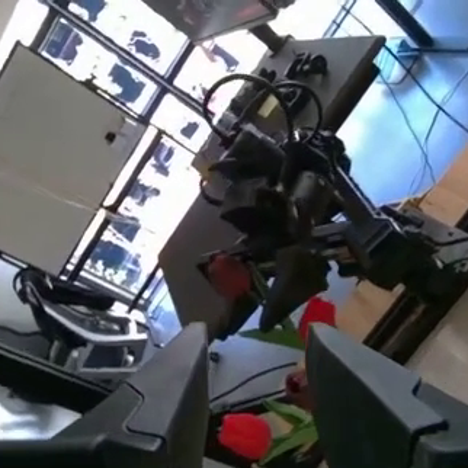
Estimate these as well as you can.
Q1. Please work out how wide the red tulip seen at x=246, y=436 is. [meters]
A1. Around 0.046 meters, I'd say.

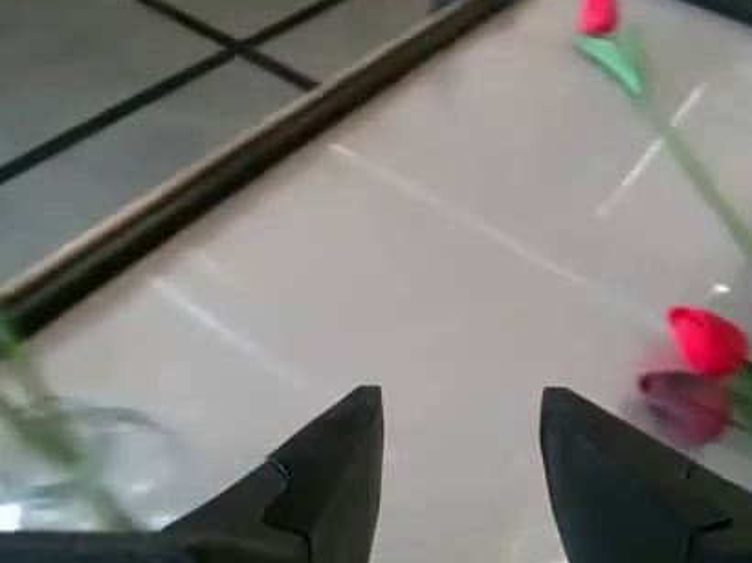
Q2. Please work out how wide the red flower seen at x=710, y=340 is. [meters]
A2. Around 0.030 meters, I'd say.

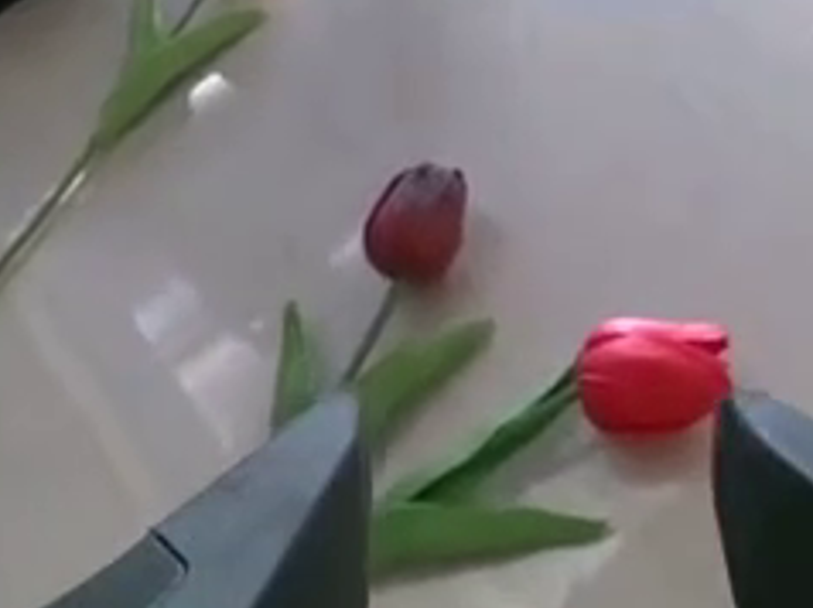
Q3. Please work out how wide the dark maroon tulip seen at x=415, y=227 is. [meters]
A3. Around 0.034 meters, I'd say.

